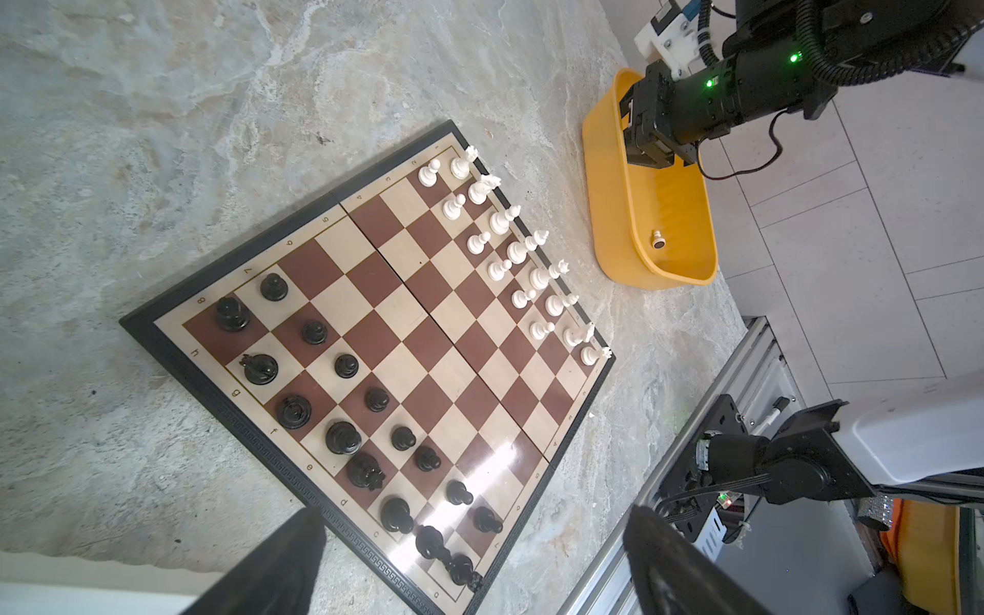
Q: If the image is rotated 180 degrees, which side of the small white plastic chessmen at (x=500, y=221) does the small black plastic chessmen at (x=342, y=436) end up on: left or right?
A: right
Q: Printed on a clear overhead transparency and flipped over, which side of the small black plastic chessmen at (x=342, y=436) would the small white plastic chessmen at (x=500, y=221) show up on, left or right?
A: left
